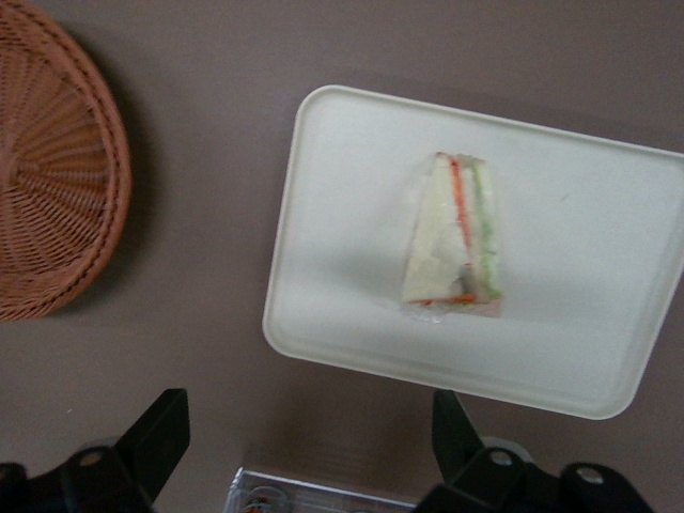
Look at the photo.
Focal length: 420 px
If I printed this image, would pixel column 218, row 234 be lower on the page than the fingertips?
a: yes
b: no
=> b
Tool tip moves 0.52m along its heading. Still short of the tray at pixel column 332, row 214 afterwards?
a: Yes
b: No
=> b
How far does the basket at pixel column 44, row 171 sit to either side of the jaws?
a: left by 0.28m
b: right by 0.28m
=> a
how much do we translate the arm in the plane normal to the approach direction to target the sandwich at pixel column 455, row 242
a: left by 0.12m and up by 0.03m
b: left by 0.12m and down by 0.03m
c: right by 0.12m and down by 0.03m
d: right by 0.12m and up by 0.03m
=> d
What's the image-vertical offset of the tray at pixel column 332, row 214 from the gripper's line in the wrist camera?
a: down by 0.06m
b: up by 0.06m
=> b
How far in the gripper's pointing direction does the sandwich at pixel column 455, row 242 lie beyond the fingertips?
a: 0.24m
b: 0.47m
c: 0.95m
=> a
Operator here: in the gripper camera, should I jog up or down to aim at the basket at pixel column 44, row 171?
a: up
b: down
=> a
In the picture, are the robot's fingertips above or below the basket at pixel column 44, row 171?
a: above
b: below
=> b
